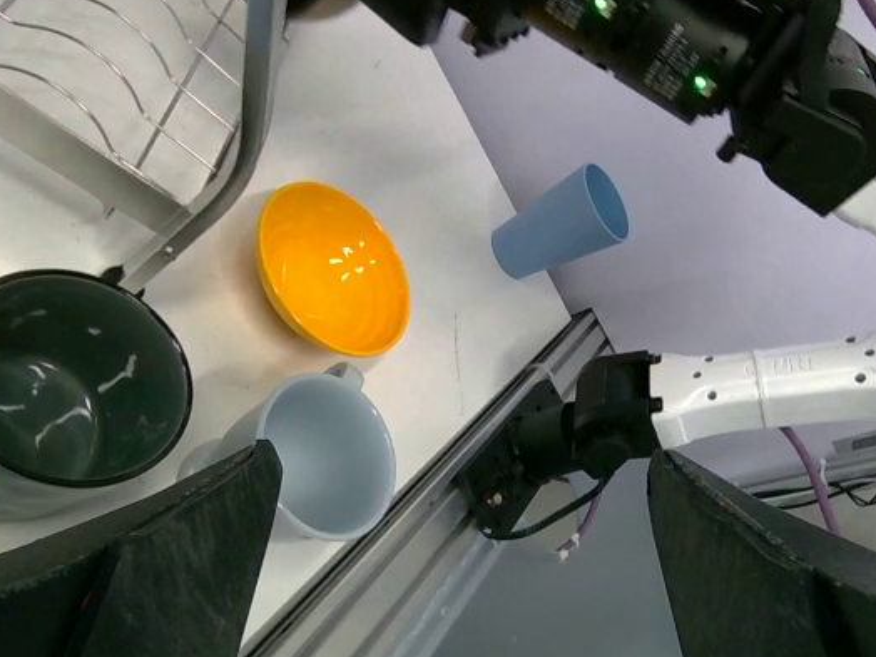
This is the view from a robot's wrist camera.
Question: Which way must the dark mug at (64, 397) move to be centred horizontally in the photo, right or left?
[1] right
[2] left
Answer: [1]

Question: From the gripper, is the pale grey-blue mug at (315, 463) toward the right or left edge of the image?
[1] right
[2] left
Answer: [2]

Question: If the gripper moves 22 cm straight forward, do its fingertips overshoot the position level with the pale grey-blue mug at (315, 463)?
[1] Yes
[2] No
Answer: [1]

